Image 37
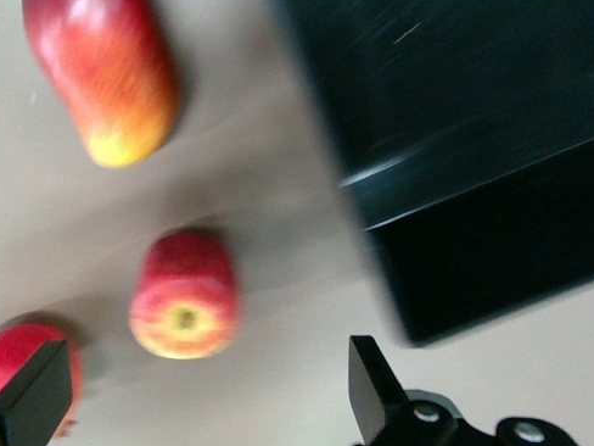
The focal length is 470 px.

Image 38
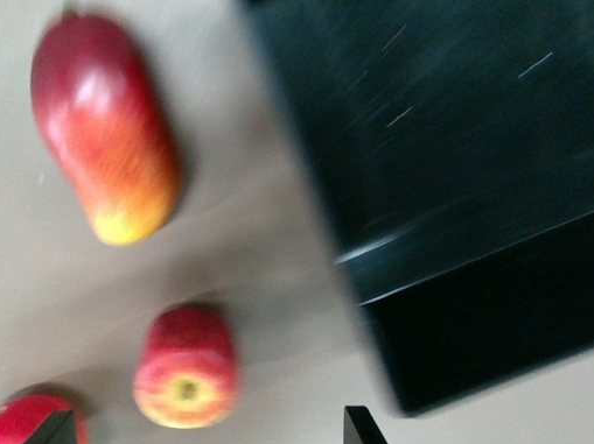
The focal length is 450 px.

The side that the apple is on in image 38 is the left.
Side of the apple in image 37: left.
